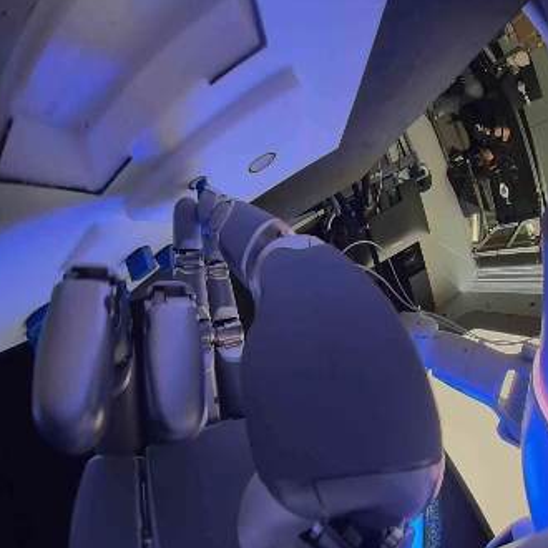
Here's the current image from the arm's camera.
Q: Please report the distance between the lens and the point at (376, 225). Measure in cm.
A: approx. 141 centimeters
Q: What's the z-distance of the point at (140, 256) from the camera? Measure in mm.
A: approx. 165 millimeters
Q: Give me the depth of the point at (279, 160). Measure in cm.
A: approx. 19 centimeters
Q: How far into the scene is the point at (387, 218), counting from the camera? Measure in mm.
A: approx. 1403 millimeters
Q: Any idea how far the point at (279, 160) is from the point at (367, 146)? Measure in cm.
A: approx. 22 centimeters
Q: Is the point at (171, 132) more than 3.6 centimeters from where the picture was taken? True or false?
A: true
